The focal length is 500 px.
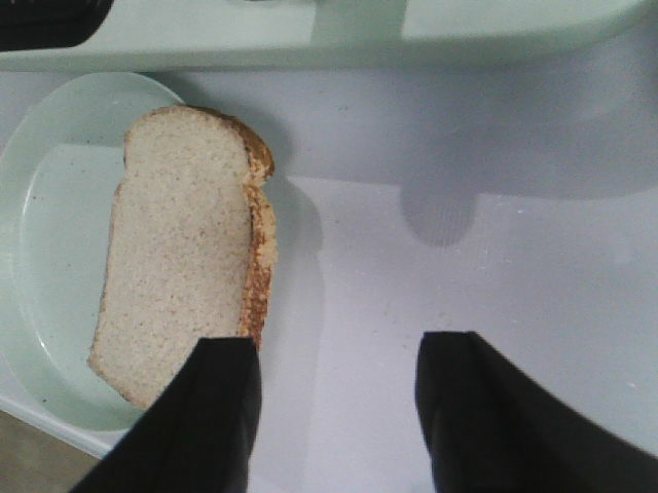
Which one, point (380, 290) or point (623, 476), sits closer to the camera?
point (623, 476)

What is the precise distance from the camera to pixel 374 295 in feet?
0.727

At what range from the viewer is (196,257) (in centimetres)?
23.6

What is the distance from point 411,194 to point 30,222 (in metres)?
0.237

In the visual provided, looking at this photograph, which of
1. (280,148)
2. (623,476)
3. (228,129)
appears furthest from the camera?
(280,148)

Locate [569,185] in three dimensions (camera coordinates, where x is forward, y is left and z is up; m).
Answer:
(0.190, -0.091, 0.018)

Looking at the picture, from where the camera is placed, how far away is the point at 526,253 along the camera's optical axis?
7.68 inches

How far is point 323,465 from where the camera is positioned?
0.227 m

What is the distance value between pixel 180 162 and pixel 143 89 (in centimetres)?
5.2

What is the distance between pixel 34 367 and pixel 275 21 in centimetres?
23.9

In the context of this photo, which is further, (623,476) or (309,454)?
(309,454)

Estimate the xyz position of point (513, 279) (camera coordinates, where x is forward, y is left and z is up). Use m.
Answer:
(0.197, -0.072, -0.018)

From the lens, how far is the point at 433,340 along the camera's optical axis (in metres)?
0.095

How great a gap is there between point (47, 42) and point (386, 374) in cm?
21.8

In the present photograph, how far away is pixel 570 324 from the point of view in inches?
7.38

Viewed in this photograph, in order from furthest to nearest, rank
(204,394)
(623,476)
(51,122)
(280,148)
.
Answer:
(51,122) > (280,148) > (204,394) > (623,476)

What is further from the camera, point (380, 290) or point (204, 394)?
point (380, 290)

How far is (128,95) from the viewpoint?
0.268 metres

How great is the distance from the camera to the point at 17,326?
300 mm

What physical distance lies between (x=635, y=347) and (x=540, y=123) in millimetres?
88

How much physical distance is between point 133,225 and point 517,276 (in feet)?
0.598

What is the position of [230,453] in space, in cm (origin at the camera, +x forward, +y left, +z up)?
(8.7, 1.6, -3.7)

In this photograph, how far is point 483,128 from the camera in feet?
0.675
